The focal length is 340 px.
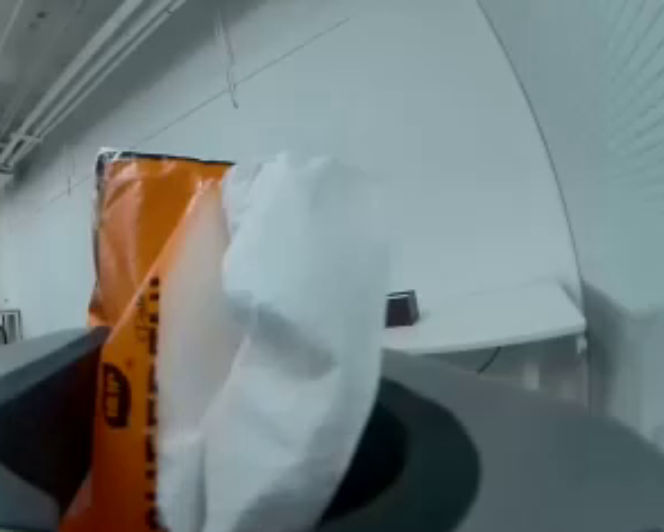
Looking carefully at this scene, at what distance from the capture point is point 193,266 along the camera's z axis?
8.5cm

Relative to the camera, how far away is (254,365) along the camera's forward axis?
7.4 cm

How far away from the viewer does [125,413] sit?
79 millimetres

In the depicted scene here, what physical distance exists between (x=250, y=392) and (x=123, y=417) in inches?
1.46

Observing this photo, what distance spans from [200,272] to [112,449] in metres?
0.054

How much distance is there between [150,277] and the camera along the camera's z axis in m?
0.085

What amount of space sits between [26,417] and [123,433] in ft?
0.090

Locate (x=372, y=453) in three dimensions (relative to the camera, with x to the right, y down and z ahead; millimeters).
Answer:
(11, 42, 82)

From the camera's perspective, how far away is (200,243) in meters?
0.087

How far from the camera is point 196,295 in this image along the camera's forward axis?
84 mm

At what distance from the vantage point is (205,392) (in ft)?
0.265

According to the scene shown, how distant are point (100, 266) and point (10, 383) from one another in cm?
5.0

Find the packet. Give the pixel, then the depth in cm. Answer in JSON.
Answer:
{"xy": [148, 329], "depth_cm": 8.1}

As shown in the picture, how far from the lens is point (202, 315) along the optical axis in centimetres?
8.3

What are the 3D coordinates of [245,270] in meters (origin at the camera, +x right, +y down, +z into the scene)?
(-0.018, 0.001, 0.074)
